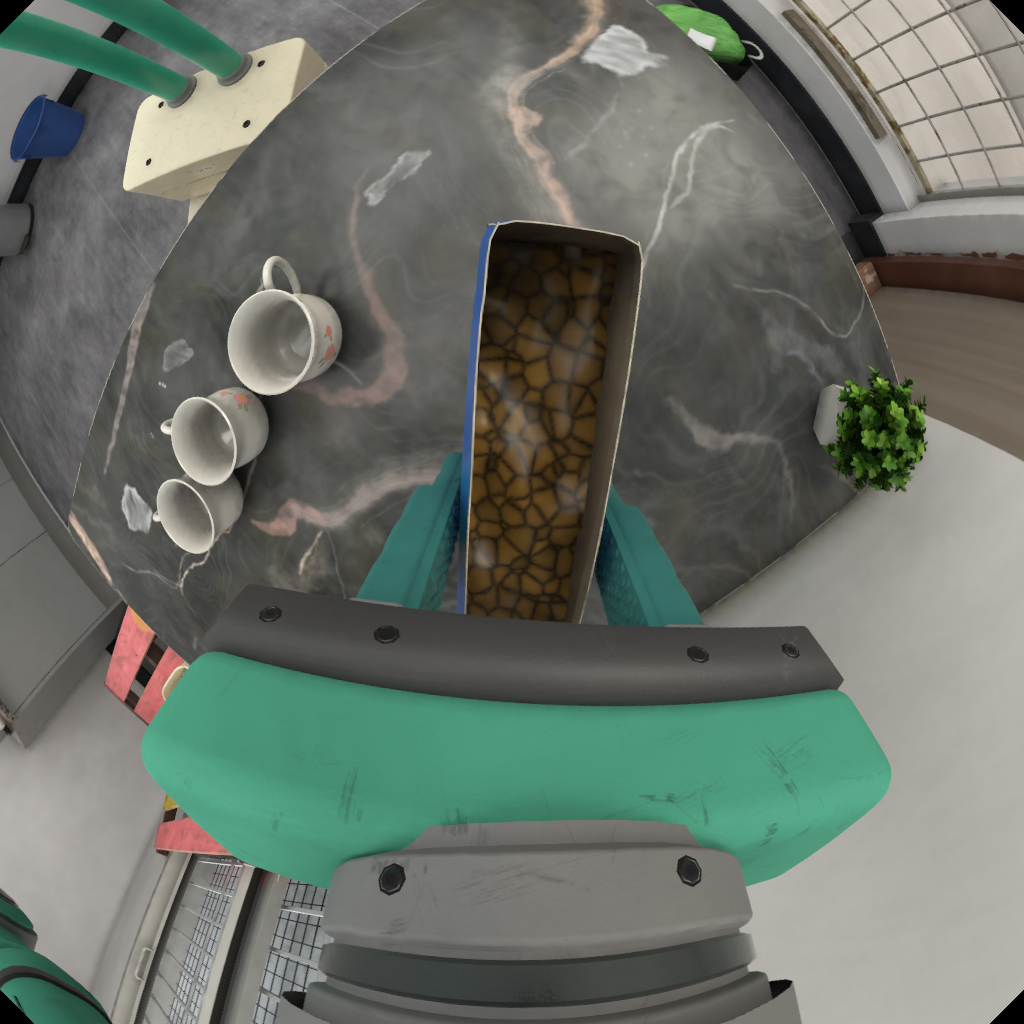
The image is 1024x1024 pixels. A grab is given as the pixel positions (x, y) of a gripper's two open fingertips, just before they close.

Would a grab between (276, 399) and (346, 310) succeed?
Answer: Yes

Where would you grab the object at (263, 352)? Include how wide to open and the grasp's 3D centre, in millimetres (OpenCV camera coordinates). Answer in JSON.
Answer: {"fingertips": [[284, 398], [313, 279]], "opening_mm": 88, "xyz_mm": [-149, -119, 250]}

